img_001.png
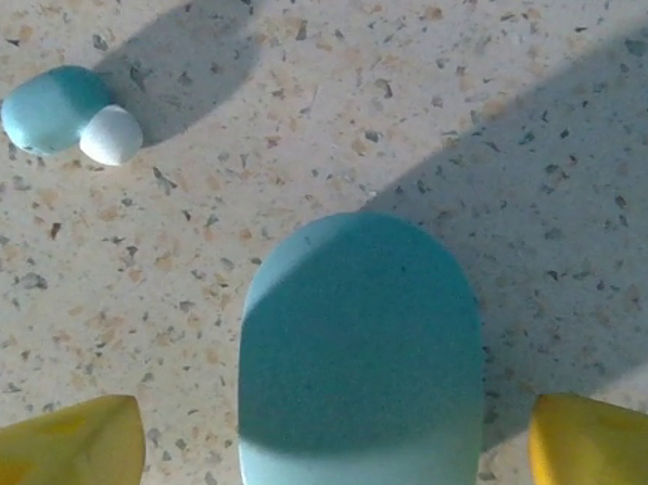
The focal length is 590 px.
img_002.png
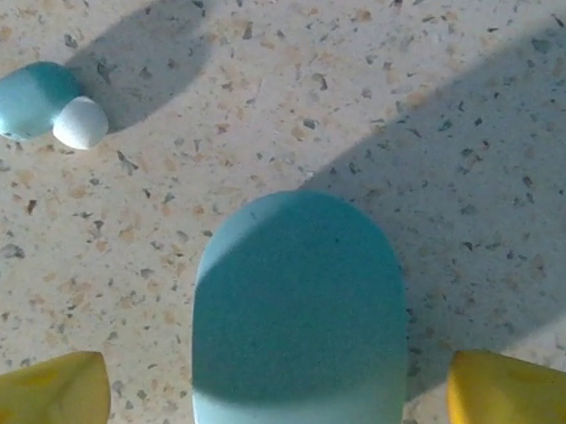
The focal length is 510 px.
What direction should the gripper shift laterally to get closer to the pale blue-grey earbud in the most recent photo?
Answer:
left
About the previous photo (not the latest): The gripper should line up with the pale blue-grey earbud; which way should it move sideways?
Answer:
left
